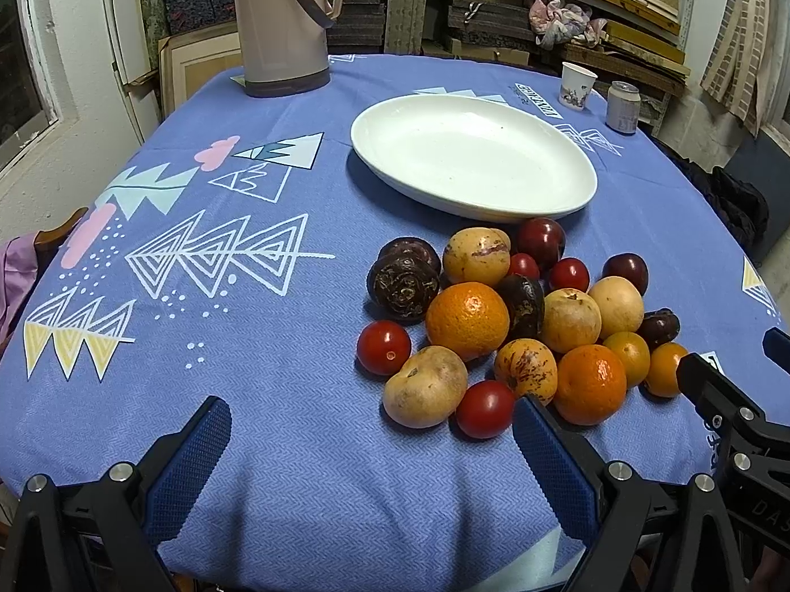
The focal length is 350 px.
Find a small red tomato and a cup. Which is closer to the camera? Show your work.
Small red tomato: at (382, 347), depth ~ 18.4 cm
Cup: at (578, 80), depth ~ 47.1 cm
Depths: 18.4 < 47.1
Answer: small red tomato
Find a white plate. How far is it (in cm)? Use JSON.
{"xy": [471, 157], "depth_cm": 34.6}
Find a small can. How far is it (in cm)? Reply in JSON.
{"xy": [622, 116], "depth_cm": 44.6}
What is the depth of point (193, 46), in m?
1.077
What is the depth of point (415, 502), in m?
0.152
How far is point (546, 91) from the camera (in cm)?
57.0
